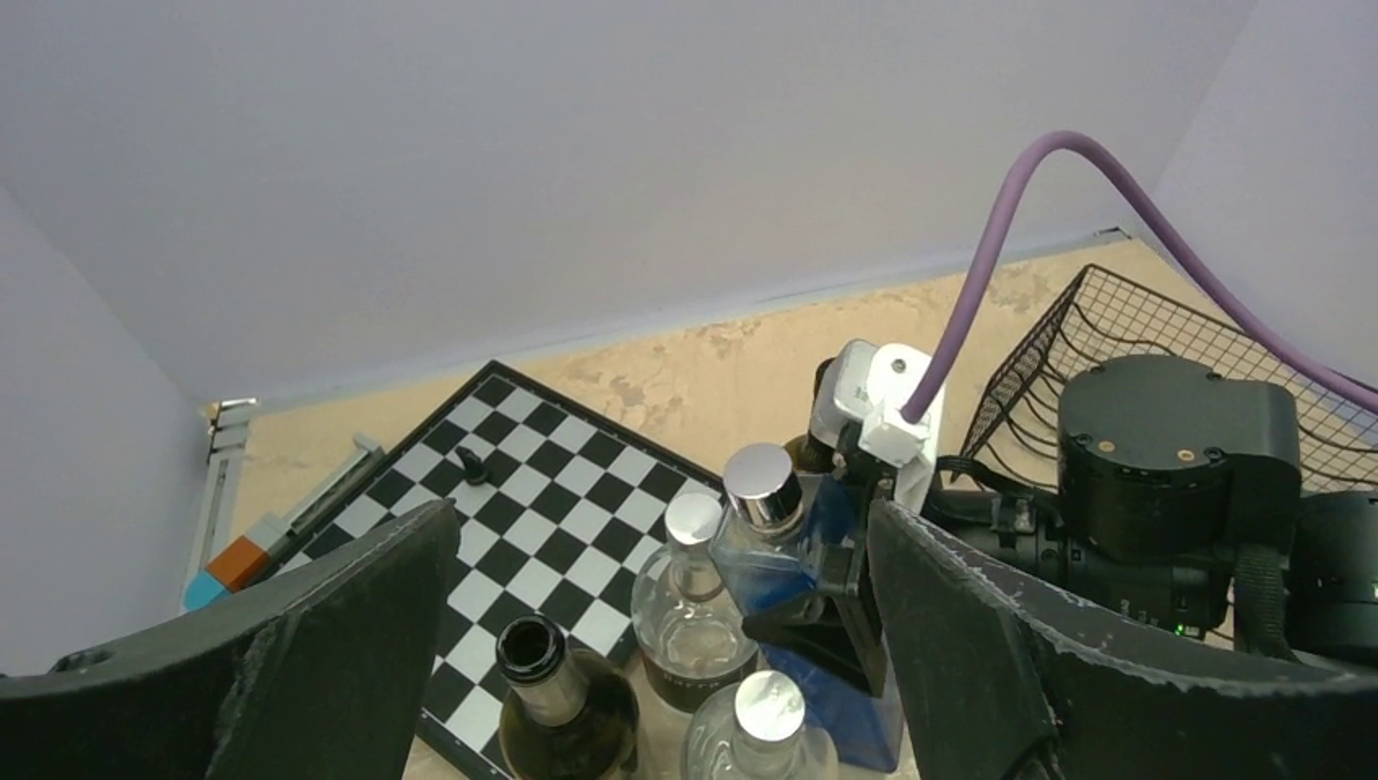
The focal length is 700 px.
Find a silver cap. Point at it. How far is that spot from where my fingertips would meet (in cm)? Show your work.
Where the fingertips would meet: pixel (662, 510), depth: about 14.8 cm
Silver cap: pixel (758, 475), depth: about 32.3 cm
Ahead = object depth - fingertip depth = 32.3 - 14.8 = 17.5 cm
Right of the fingertips: about 3.5 cm
Down from the fingertips: about 1.2 cm
Distance = sqrt(ahead^2 + right^2 + down^2) = sqrt(17.5^2 + 3.5^2 + 1.2^2) = 17.9 cm
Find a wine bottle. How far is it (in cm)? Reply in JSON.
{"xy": [566, 727], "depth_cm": 33.2}
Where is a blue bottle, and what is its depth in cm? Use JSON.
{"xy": [792, 515], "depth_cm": 32.4}
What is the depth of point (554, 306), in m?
0.781
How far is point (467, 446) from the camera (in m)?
0.690
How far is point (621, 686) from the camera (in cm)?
37.3
